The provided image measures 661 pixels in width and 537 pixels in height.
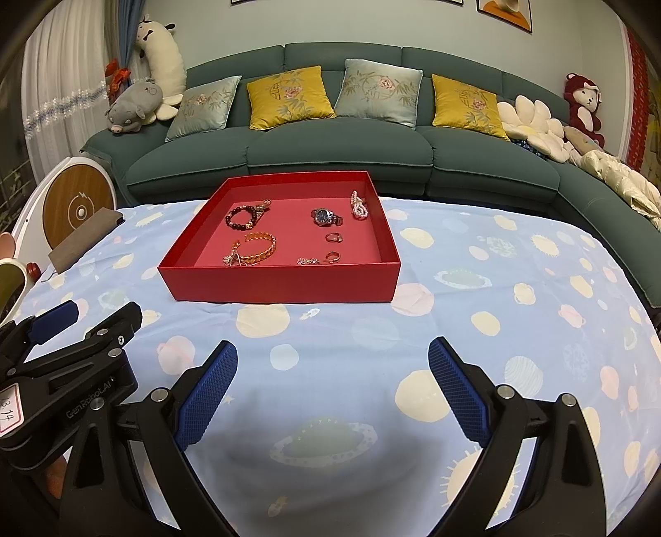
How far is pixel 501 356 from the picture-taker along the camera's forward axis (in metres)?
0.189

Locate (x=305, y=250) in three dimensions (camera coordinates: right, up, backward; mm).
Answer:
(-32, 22, -316)

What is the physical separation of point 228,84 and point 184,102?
30.3cm

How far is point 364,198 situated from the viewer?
41.3 centimetres

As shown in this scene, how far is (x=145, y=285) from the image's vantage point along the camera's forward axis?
268 mm

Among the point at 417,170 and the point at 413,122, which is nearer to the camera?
the point at 417,170

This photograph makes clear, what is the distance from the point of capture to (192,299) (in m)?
0.246

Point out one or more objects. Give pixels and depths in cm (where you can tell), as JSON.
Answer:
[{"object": "dark bead bracelet", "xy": [240, 219]}, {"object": "pink bead bracelet", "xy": [358, 206]}, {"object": "gold bangle", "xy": [259, 248]}, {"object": "watch", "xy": [326, 216], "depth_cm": 34.9}, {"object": "grey-brown notebook", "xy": [83, 240]}, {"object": "shallow red box", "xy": [281, 285], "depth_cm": 23.1}]

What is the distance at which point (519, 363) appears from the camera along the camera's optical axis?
17.9cm

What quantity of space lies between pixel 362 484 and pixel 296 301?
0.175 m

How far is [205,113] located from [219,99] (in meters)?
0.110

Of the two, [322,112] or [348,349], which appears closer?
[348,349]

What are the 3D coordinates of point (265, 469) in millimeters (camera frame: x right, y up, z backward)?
(-45, -139, -131)

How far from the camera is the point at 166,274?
222mm

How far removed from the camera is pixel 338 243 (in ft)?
1.064

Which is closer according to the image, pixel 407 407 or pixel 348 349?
pixel 407 407

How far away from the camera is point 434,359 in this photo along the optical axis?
10.0cm

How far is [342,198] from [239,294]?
0.253m
